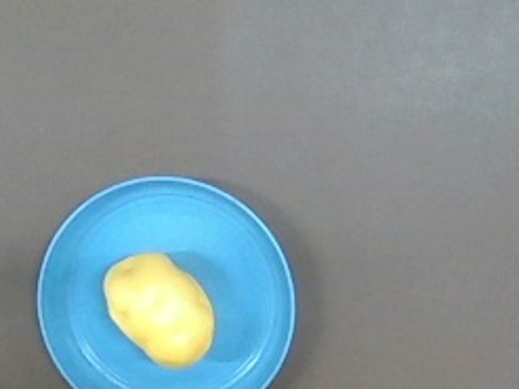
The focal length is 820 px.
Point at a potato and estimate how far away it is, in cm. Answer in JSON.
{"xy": [160, 310], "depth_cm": 57.6}
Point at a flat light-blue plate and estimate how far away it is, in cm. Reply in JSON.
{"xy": [246, 339], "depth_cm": 63.1}
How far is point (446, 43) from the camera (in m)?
0.59
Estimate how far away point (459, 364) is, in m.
0.64
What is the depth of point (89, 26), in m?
0.60
